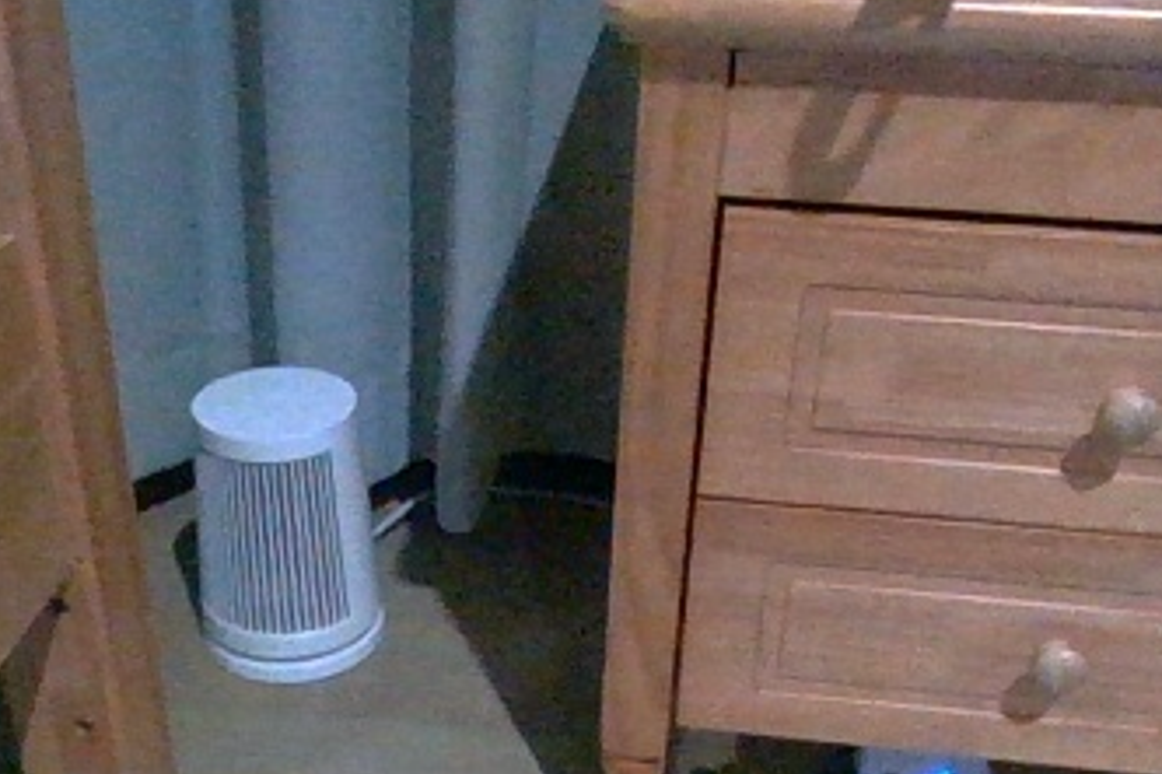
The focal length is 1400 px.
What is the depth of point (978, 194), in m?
0.59
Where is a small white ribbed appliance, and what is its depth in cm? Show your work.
Pixel: (285, 548)
Opposite edges: (261, 368), (300, 681)
Apparent span = √((300 − 261)² + (681 − 368)²) = 315 px
True span ≈ 21.9 cm
Distance from the camera = focal length × true span ÷ apparent span = 1400 × 21.9 ÷ 315 = 97.3 cm
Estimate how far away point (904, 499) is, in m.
0.67
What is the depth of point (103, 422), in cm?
64.7
